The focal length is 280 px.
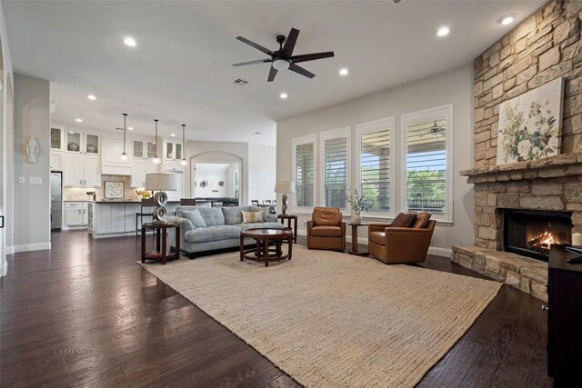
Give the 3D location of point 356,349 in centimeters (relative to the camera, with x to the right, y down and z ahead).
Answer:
(45, 105, 187)

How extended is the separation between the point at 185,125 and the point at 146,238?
139 inches

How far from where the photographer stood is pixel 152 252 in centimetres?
470

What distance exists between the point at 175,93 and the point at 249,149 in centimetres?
528

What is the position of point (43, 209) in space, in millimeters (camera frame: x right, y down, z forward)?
(-4551, 284, 5094)

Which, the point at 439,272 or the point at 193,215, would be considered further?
the point at 193,215

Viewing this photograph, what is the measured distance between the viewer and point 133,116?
732cm

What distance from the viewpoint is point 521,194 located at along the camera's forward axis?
3.50 m

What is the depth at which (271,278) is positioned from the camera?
3426mm

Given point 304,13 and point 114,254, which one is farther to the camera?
point 114,254

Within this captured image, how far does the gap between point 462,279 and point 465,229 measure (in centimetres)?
142

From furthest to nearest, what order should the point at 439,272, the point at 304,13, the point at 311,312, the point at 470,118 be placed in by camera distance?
the point at 470,118
the point at 439,272
the point at 304,13
the point at 311,312

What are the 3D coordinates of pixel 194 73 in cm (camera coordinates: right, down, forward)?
(-164, -205, 471)

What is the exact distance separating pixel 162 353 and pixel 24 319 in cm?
141

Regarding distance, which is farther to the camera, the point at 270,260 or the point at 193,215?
the point at 193,215

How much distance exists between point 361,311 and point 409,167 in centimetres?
354

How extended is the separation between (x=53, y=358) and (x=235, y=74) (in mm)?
4378

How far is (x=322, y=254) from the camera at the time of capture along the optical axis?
480cm

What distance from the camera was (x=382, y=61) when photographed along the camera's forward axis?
14.2ft

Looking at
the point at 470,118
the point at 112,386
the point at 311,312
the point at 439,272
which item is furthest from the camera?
the point at 470,118

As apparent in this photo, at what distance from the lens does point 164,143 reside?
9648 mm

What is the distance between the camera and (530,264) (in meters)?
3.13

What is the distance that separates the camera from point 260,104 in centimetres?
641
